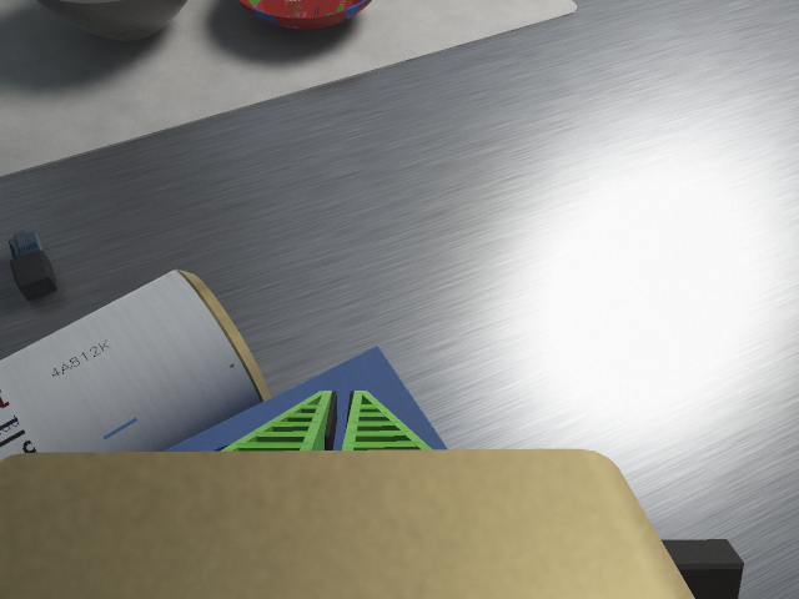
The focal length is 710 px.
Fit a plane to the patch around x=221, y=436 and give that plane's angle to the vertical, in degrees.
Around 90 deg.
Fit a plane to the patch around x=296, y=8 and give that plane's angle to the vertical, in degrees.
Around 90 deg.
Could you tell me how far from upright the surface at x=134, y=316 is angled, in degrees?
Around 79 deg.
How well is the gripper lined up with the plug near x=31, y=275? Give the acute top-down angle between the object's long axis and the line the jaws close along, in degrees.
Around 63 deg.
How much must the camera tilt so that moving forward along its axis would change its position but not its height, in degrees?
Around 54 deg.
